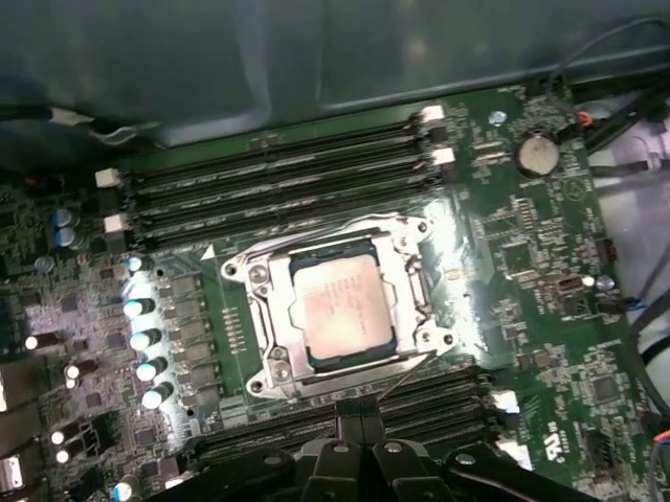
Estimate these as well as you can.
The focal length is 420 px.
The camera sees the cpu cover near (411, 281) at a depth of 19.7 centimetres.
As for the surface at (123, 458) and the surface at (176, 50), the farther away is the surface at (123, 458).
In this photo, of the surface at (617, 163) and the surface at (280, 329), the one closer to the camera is the surface at (280, 329).
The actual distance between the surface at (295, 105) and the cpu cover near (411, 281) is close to 9.7 centimetres.
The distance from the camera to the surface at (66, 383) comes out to 18.5 centimetres.
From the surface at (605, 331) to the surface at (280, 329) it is 16.5 centimetres.
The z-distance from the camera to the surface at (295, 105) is 18.6 centimetres.
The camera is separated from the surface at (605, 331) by 21.0 centimetres.
